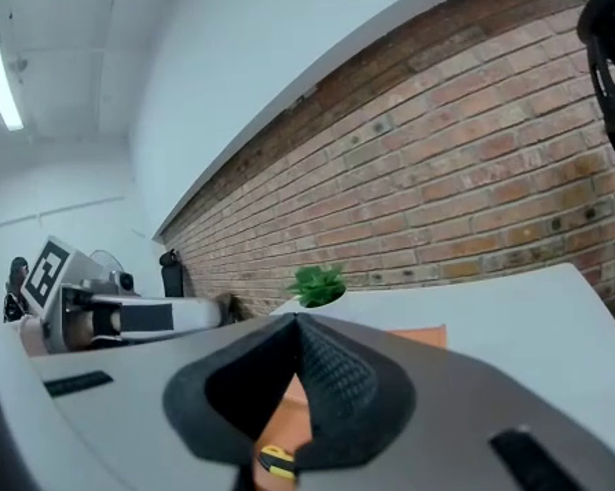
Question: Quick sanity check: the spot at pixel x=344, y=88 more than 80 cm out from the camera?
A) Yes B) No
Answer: B

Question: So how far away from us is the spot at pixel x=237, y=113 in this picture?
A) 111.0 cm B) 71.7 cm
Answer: B

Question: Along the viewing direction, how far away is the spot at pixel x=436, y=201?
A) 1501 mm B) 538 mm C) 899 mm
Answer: B

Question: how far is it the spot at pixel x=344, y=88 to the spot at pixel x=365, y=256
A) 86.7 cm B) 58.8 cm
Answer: B

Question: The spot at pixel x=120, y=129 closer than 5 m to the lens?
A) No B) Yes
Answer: B

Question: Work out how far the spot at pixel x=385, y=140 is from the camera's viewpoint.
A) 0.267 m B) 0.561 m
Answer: B

